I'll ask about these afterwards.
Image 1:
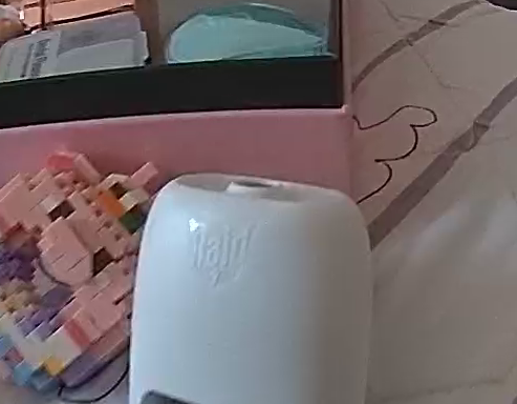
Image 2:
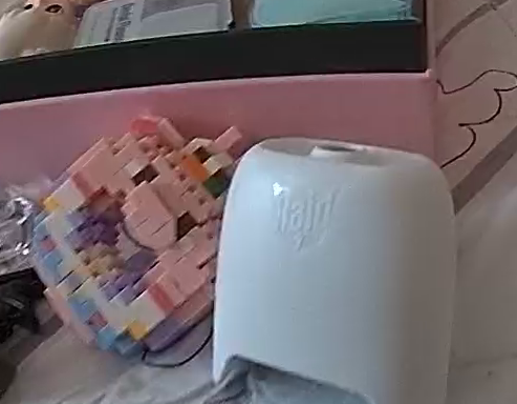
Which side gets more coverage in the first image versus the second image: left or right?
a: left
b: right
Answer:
b
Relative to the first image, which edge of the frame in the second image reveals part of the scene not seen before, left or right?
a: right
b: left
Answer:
b
